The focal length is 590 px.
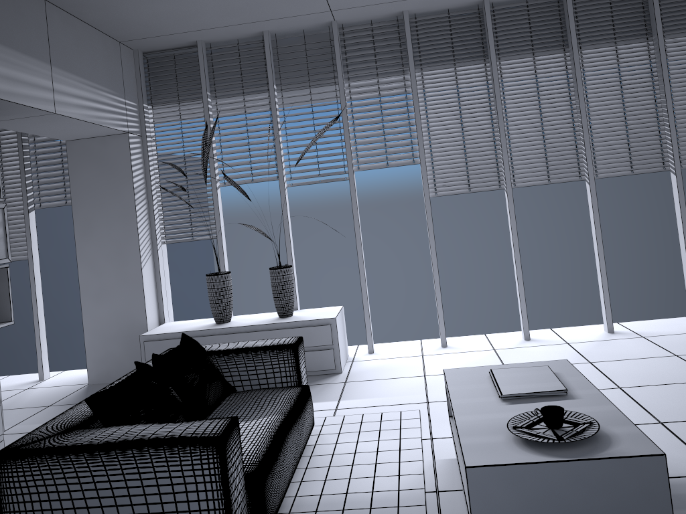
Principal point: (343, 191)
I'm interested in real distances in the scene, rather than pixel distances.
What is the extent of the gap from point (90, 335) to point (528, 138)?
4.35 m

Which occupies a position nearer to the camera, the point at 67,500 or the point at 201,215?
the point at 67,500

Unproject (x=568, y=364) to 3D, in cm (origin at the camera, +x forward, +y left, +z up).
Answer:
(302, -115, -89)

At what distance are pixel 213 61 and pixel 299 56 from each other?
831 millimetres

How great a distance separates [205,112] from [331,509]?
12.6ft

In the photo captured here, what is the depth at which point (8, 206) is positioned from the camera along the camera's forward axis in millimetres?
5891

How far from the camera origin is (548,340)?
509cm

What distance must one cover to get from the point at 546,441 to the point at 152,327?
163 inches

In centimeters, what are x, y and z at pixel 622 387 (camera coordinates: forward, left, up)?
(372, -176, -124)

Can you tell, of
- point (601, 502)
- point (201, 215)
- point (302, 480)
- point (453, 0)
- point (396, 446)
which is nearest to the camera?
point (601, 502)

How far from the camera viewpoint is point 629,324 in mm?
5346

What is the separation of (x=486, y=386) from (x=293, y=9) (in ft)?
11.5

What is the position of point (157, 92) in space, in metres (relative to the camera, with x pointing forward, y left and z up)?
(5.94, 1.86, 1.00)

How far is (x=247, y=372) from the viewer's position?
11.5 ft

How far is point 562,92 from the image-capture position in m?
5.31

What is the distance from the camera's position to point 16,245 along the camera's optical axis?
5.87m

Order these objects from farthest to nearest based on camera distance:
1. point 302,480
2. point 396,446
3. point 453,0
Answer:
point 453,0 → point 396,446 → point 302,480

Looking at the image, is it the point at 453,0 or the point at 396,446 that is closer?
the point at 396,446

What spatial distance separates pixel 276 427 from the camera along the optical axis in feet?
9.15

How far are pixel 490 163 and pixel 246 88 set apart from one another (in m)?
2.39

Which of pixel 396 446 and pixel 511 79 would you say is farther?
pixel 511 79

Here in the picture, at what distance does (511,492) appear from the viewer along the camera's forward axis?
198 centimetres

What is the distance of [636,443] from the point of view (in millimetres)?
2029
